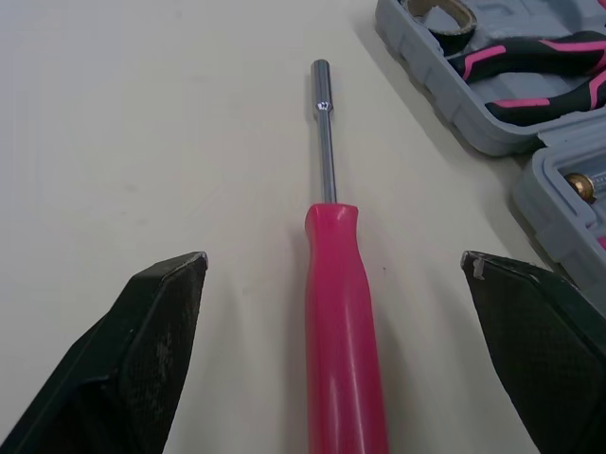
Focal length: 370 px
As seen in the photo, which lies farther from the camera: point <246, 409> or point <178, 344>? point <246, 409>
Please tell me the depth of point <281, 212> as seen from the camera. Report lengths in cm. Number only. 14.3
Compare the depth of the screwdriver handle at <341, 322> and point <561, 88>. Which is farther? point <561, 88>
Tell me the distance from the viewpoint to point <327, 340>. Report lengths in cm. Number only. 10.0
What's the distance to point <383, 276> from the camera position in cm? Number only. 13.5
